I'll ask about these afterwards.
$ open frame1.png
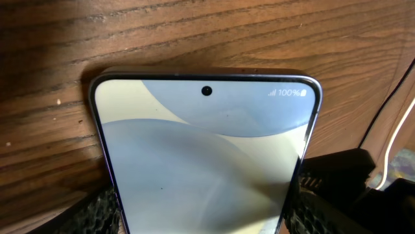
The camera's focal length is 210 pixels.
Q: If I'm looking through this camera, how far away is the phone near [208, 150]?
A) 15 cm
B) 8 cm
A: B
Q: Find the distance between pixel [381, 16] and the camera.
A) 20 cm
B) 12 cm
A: A
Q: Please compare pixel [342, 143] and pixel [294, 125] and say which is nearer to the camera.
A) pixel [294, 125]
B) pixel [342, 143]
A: A
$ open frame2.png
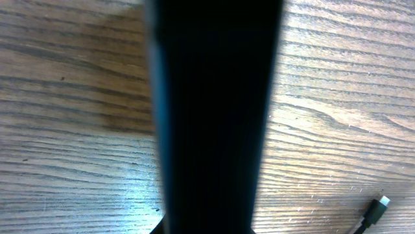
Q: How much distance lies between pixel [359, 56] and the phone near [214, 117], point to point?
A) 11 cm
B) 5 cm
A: A
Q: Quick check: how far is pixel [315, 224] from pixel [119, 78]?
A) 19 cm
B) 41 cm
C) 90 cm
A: A
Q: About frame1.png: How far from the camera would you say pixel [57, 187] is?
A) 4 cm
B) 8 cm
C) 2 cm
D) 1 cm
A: B
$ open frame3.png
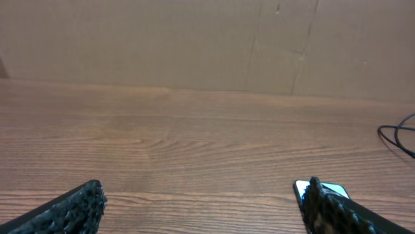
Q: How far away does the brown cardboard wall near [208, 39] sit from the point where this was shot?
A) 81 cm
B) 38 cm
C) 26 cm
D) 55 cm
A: D
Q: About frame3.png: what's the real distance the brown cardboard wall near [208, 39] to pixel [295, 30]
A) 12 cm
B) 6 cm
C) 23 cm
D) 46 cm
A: C
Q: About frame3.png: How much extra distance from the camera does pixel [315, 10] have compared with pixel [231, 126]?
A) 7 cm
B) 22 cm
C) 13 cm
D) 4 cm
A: A
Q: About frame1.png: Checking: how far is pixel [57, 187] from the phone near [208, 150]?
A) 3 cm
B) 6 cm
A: B
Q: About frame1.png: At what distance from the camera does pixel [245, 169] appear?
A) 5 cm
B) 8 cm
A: B
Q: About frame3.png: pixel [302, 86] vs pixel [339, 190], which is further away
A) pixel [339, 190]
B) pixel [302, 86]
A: B
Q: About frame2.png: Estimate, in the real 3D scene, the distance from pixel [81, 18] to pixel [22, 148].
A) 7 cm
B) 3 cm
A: A
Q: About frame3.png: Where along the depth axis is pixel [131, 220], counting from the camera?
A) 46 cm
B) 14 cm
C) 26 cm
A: C
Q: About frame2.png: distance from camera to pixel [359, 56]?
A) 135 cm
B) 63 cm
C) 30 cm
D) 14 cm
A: D
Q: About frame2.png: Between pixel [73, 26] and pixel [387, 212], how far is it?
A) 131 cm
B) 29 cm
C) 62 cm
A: B
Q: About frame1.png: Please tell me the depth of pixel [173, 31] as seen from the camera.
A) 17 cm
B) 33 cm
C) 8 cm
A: C
